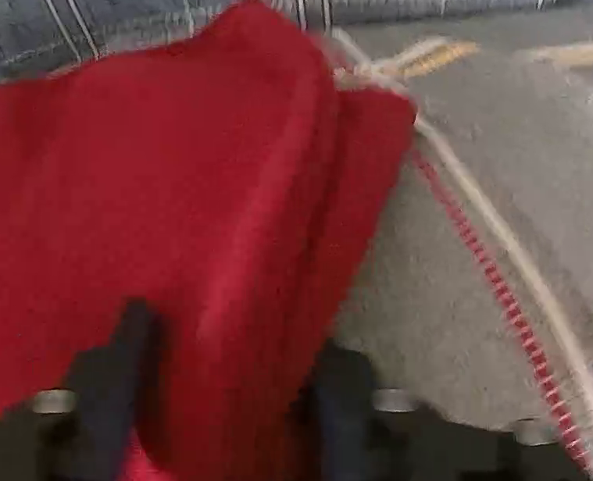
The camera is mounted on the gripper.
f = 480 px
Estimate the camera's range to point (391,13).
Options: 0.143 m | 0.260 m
0.260 m
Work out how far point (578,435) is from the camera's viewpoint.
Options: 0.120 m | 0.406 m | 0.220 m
0.120 m
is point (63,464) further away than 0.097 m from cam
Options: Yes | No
No
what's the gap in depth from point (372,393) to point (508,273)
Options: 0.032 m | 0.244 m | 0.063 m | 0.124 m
0.063 m
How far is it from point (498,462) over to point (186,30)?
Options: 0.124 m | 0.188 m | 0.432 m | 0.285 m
0.285 m
